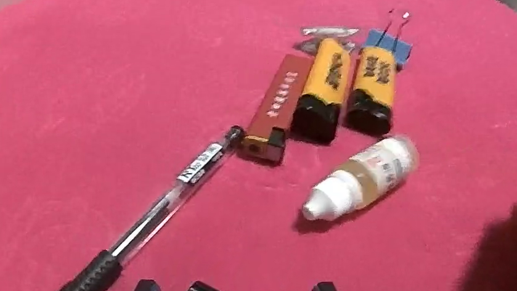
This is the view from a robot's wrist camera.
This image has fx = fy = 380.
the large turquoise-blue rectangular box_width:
Not in the image
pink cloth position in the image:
(424, 106)
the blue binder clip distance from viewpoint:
0.23 m
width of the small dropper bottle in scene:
0.02 m
